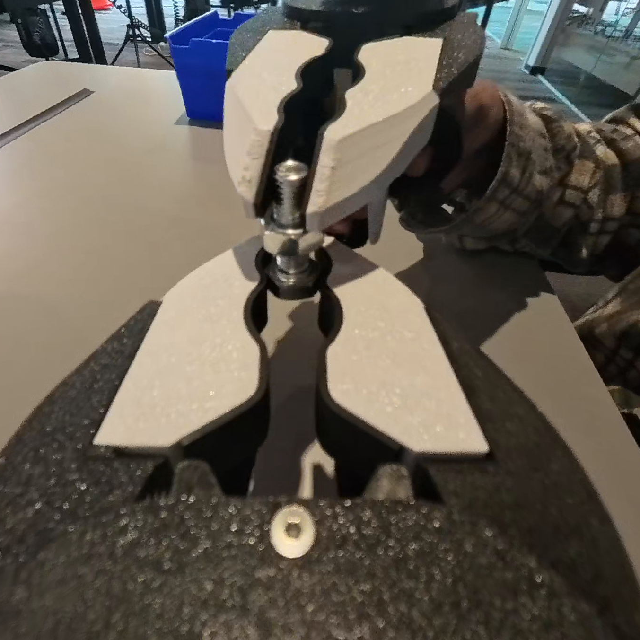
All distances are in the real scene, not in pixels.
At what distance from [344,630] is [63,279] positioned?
0.31 m

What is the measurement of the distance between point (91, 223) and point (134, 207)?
0.04 meters

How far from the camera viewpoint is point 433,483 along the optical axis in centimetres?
6.5

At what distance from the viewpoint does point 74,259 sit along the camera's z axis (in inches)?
11.48

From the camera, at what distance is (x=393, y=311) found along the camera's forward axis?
0.09 metres

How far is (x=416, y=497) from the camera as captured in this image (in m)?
0.07

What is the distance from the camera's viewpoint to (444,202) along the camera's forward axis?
229 mm

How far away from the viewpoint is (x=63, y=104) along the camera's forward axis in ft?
1.63

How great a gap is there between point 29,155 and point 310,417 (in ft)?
1.45

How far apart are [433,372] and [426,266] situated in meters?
0.26

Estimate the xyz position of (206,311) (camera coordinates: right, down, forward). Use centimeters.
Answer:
(-2.7, -0.3, 9.0)

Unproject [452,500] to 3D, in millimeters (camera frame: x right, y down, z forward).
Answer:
(20, 26, 62)

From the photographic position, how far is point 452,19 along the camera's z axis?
0.14 metres

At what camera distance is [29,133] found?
429 millimetres

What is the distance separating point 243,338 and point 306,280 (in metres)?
0.03

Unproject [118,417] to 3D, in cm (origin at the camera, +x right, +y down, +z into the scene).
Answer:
(-3.5, 1.6, 6.8)

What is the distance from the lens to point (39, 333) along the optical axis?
0.803 feet
